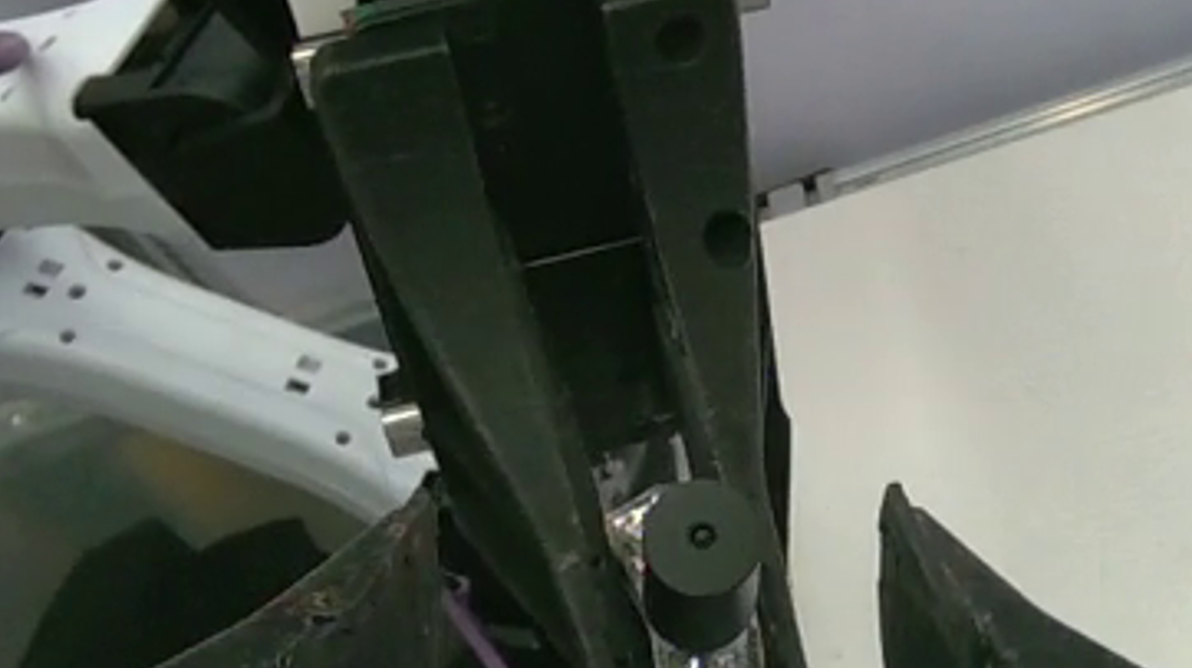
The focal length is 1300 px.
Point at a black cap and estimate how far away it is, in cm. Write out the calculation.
Pixel: (699, 524)
Edge pixels: (647, 565), (758, 565)
Apparent size = 758 - 647 = 111 px
Physical size ≈ 1.4 cm
Distance = focal length * physical size / apparent size = 1300 * 1.4 / 111 = 16.4 cm
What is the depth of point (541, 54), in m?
0.207
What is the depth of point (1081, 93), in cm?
73.6
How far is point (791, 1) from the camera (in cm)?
69.7
